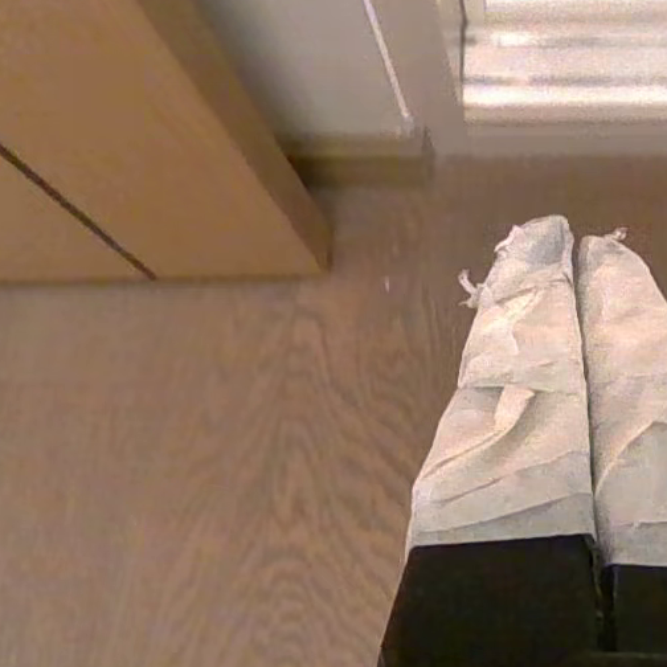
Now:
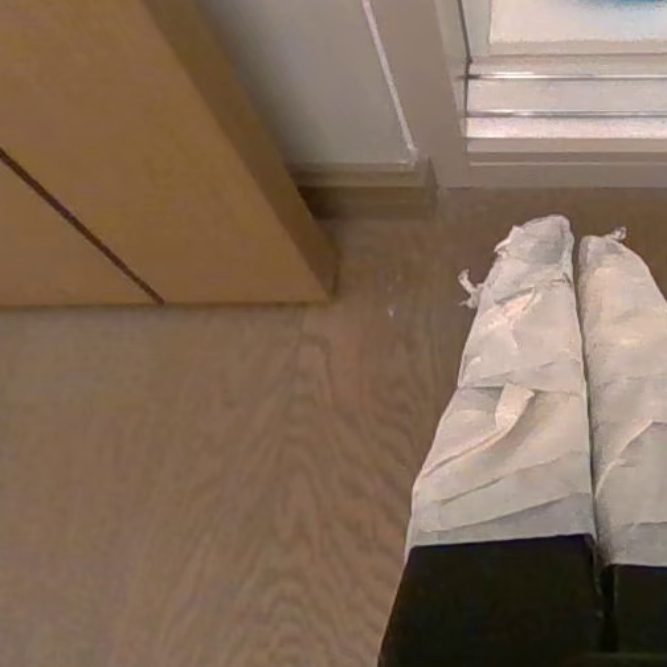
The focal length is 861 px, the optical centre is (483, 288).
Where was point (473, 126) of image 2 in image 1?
[470, 93]
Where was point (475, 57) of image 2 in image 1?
[471, 21]
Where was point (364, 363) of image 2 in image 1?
[361, 337]
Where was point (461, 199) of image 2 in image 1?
[458, 168]
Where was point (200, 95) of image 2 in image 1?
[183, 69]
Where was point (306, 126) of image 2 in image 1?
[297, 95]
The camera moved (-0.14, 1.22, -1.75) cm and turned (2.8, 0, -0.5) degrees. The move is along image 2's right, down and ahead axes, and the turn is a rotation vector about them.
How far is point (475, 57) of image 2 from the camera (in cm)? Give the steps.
Same point in image 1: (471, 21)
Lens distortion: small
Without the rotation = (471, 21) rotated by (-2.8, 0, 0.5) degrees = (473, 66)
Disparity in y = 66 - 57 = 9 px, too small to triangulate
Depth by eye ≈ 83.8 cm
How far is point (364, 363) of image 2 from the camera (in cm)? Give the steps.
Same point in image 1: (361, 337)
Lens distortion: small
Without the rotation = (361, 337) rotated by (-2.8, 0, 0.5) degrees = (360, 378)
Disparity in y = 378 - 363 = 15 px
Pixels from centre = 378 - 288 = 90 px
Depth = (focal length × move down - pixels from centre × move ahead) / disparity = (861 × 1.22 - 90 × (-1.75)) / 15 = (1050.42 - (-157.5)) / 15 = 1207.92 / 15 = 80.5 cm
